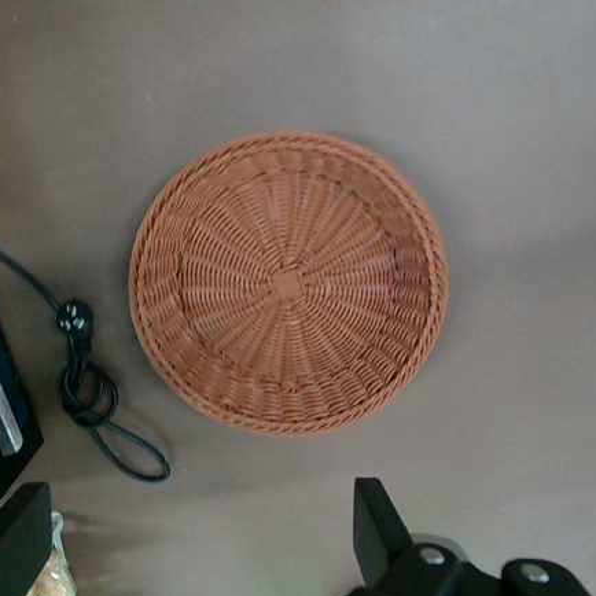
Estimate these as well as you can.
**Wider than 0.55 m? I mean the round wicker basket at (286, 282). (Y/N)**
N

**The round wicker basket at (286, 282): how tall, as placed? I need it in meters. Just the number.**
0.054

